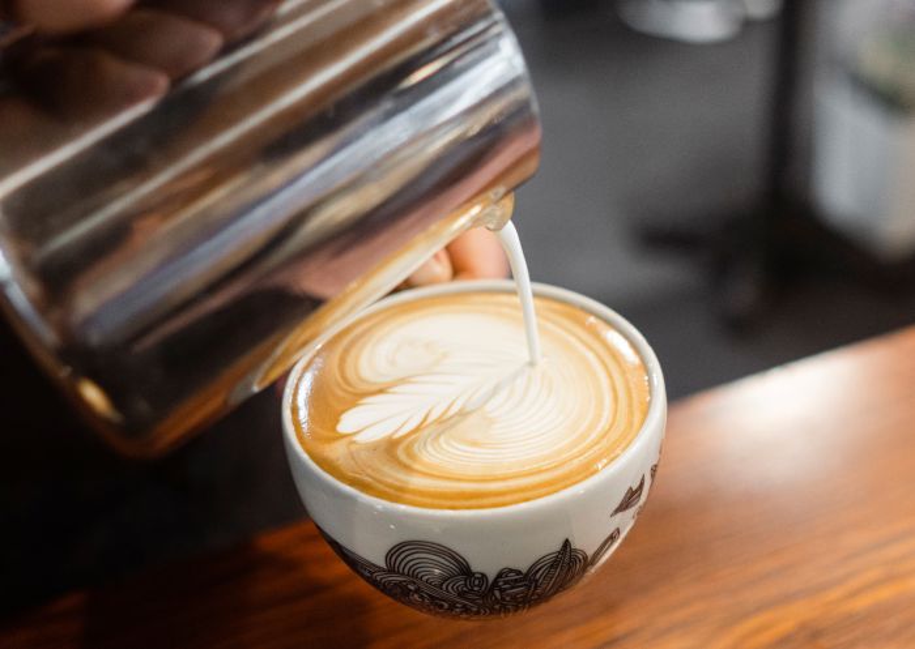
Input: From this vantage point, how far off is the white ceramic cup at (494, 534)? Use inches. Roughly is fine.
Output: Approx. 15 inches
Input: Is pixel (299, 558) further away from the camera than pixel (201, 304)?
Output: Yes
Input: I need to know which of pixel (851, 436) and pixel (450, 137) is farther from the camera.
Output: Pixel (851, 436)
